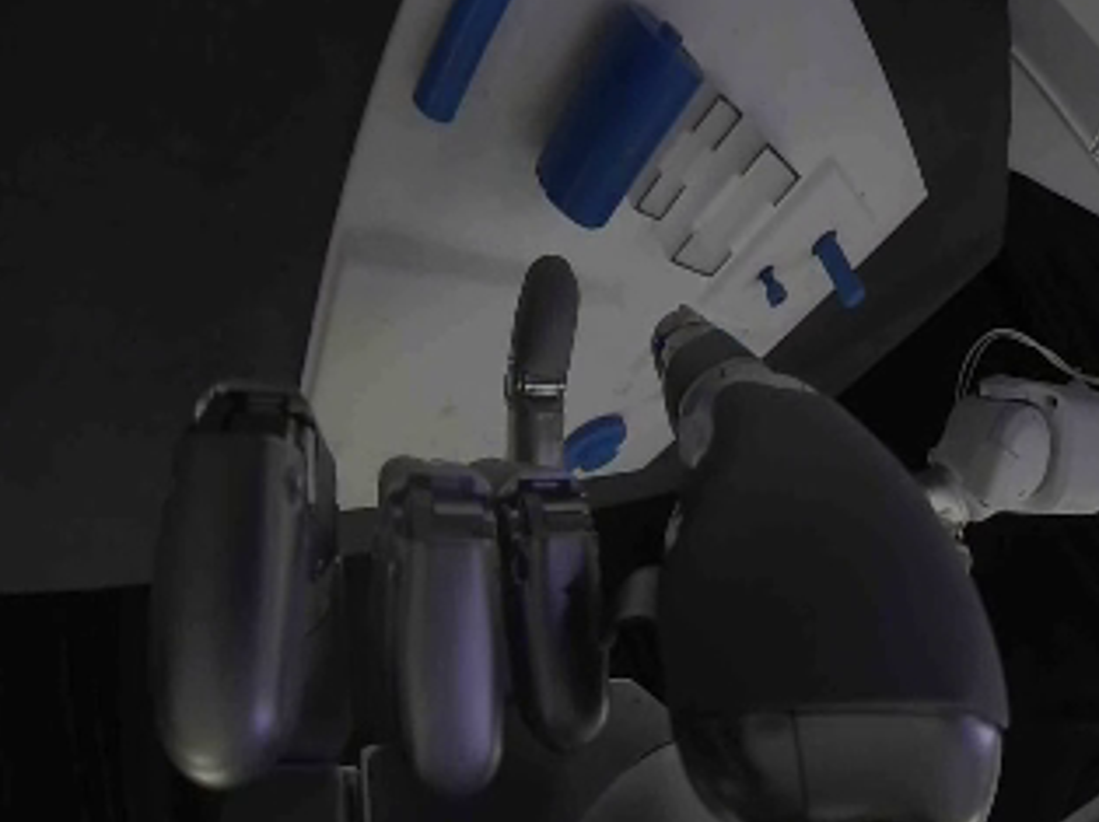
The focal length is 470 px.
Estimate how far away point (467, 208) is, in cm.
17.2
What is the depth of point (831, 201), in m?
0.261
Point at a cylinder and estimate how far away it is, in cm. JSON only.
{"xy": [624, 106], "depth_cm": 13.5}
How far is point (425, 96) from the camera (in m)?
0.119
